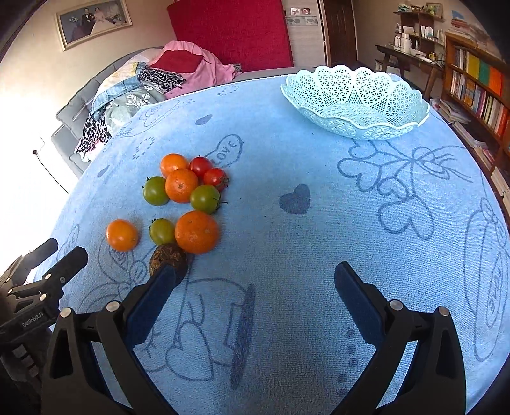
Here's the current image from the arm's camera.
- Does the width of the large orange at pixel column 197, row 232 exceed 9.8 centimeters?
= no
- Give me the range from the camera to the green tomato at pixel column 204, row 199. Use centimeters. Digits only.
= 18.5
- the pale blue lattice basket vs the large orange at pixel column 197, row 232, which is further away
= pale blue lattice basket
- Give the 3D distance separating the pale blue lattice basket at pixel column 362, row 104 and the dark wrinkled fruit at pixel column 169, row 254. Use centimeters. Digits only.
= 36.0
